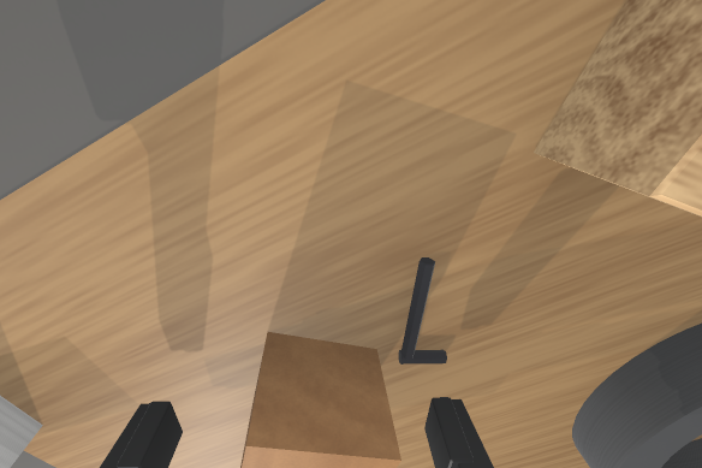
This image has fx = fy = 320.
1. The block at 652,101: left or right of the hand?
right
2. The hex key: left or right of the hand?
right
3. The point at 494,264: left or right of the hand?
right
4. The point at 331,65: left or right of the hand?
right
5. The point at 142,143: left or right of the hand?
left
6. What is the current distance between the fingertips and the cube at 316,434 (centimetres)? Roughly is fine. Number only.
3
